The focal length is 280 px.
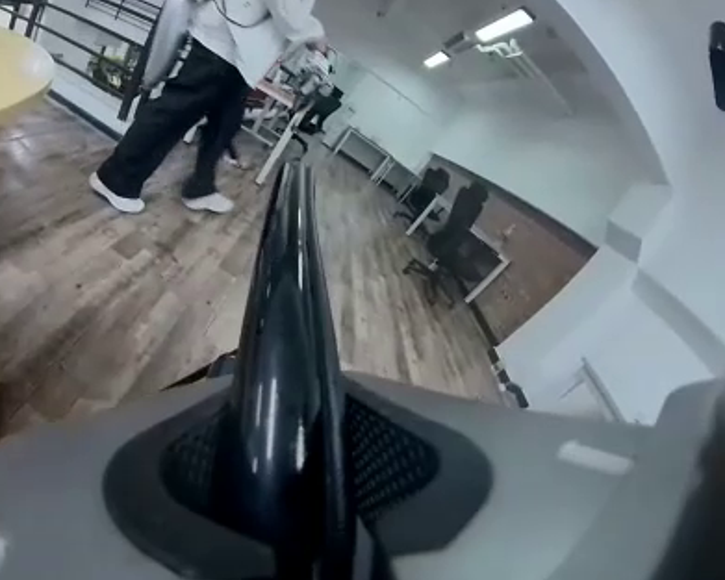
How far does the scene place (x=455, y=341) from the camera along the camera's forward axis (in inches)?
97.89

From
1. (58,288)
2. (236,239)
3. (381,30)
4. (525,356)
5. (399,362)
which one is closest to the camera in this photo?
(58,288)

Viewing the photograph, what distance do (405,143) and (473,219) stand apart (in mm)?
3856

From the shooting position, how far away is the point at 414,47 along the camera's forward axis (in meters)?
4.766

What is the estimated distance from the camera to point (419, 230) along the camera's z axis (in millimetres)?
4916

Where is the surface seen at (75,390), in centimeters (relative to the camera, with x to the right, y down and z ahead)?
(-70.0, 30.4, 47.9)

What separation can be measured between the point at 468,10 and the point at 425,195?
3.107 metres

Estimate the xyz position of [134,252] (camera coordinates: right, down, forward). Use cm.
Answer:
(-88.1, -11.4, 85.6)

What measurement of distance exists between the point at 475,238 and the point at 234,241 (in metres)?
2.482

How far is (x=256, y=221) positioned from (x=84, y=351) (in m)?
1.288

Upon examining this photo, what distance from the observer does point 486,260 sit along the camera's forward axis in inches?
126.99

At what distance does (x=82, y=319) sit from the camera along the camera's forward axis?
1.911 feet

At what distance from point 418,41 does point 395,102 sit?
1.519m

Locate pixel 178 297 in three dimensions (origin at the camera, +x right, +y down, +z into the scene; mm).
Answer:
(-675, 51, 905)

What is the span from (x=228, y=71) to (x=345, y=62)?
18.041ft

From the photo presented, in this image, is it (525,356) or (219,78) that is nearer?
(219,78)

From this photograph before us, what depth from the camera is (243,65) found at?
2.548 ft

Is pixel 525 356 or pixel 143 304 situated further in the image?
pixel 525 356

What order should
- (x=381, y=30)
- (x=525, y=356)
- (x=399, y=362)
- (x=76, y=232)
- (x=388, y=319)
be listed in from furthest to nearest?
1. (x=381, y=30)
2. (x=525, y=356)
3. (x=388, y=319)
4. (x=399, y=362)
5. (x=76, y=232)

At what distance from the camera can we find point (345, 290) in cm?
183.4

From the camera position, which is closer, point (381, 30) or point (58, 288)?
point (58, 288)

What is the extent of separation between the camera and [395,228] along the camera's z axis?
161.24 inches

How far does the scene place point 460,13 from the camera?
10.560ft
